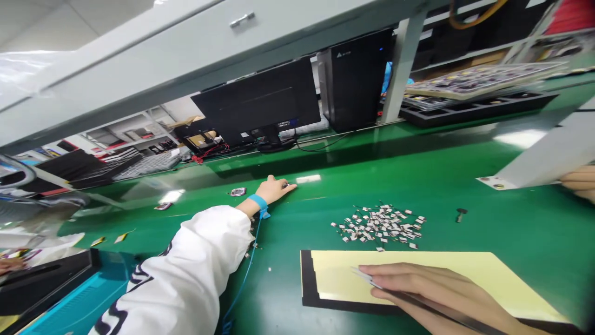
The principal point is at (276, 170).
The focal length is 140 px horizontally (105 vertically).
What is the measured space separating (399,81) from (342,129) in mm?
238

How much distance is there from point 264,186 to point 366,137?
0.537 meters

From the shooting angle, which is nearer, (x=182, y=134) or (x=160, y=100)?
(x=160, y=100)

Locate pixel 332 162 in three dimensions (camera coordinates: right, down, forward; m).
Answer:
(0.328, -0.060, 0.847)

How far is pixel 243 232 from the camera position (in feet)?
0.815

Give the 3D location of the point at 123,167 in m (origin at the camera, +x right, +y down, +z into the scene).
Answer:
(-1.039, -0.029, 0.976)

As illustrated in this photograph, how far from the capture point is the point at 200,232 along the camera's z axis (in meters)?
0.240

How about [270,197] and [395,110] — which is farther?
[395,110]

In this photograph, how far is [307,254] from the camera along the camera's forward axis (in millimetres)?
260

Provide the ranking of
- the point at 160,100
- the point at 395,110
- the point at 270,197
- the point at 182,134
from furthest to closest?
the point at 182,134 → the point at 395,110 → the point at 160,100 → the point at 270,197

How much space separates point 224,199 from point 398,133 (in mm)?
913

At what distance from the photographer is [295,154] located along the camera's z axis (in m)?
0.763

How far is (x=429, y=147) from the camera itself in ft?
2.060

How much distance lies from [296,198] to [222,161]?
22.10 inches

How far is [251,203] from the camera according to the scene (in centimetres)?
31.8

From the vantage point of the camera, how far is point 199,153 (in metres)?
0.801

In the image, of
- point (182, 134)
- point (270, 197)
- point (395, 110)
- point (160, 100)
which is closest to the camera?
point (270, 197)

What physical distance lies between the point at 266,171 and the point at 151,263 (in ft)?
2.362

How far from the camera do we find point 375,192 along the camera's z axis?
1.078 ft

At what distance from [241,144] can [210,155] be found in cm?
19.8

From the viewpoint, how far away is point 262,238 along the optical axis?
0.307m

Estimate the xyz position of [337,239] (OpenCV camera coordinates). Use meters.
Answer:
(0.112, 0.169, 0.265)

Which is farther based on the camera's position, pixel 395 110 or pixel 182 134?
pixel 182 134
